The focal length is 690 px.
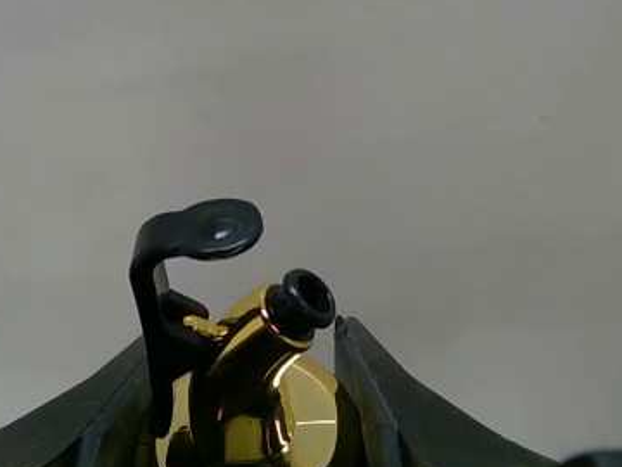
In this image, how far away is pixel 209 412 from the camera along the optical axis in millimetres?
101

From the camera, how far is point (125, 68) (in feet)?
0.959

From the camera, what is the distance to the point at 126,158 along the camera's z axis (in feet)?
1.049

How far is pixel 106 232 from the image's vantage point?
0.348m

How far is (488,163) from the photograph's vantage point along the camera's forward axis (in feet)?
1.073

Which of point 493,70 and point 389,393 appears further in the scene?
point 493,70

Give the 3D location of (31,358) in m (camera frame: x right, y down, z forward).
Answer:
(-0.171, 0.077, 0.410)

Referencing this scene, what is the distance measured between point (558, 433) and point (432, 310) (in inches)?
6.50

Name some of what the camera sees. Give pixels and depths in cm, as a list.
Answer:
- gold-spouted bottle (246, 431): 10.1 cm

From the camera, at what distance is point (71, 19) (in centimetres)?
27.9

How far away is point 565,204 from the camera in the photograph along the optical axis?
344mm

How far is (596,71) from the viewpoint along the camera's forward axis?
0.977ft

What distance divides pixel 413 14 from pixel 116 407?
0.229m

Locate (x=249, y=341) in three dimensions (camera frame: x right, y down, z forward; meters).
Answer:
(-0.009, 0.016, 0.101)

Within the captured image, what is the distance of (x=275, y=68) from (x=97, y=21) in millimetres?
76

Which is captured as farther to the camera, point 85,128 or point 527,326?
point 527,326

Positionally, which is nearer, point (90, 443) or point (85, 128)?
point (90, 443)

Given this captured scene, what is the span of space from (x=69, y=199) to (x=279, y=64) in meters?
0.126
